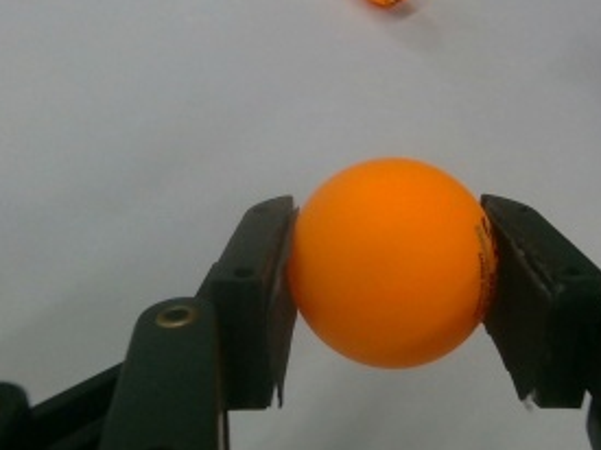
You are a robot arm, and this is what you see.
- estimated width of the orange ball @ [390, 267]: 0.034 meters
